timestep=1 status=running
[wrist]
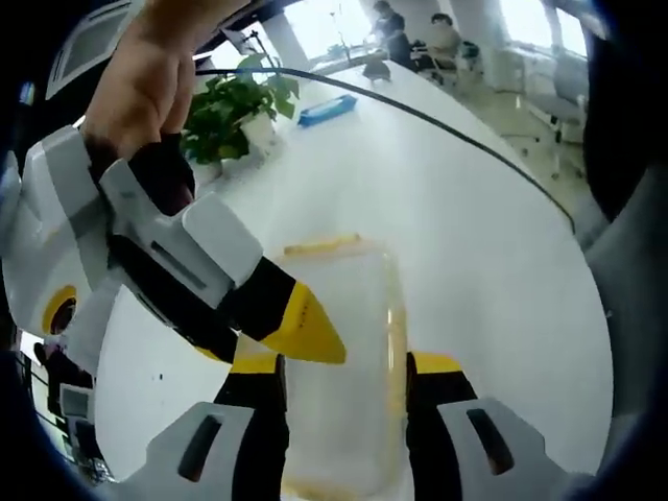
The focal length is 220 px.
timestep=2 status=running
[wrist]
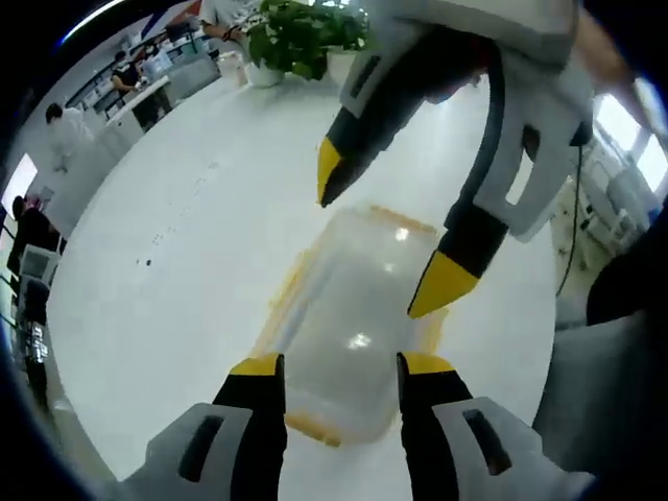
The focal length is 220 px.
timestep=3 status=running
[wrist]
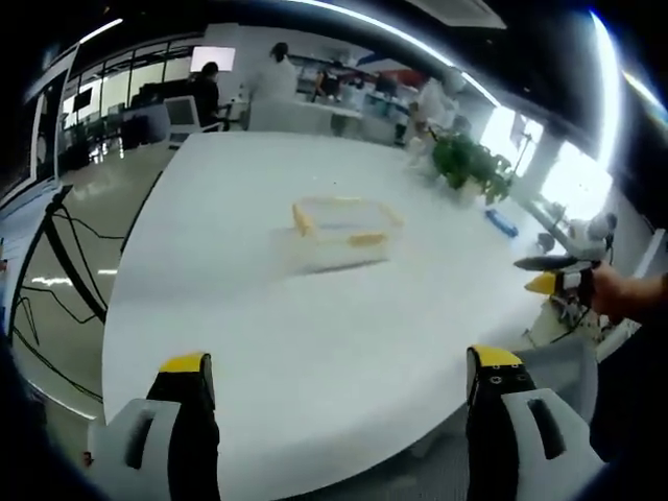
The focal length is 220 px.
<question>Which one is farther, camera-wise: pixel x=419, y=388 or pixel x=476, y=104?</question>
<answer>pixel x=476, y=104</answer>
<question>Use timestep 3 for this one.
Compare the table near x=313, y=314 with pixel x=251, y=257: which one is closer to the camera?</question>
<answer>the table near x=313, y=314</answer>
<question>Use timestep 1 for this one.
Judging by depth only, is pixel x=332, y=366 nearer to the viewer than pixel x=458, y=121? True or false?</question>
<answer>true</answer>
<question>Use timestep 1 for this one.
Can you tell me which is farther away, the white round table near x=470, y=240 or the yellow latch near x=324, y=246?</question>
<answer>the yellow latch</answer>
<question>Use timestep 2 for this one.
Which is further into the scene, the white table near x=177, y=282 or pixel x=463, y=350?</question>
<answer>the white table near x=177, y=282</answer>
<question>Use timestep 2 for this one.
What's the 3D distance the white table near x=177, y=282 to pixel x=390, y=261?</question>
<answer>about 27.1cm</answer>
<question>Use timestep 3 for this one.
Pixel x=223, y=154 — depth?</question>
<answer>about 61.2cm</answer>
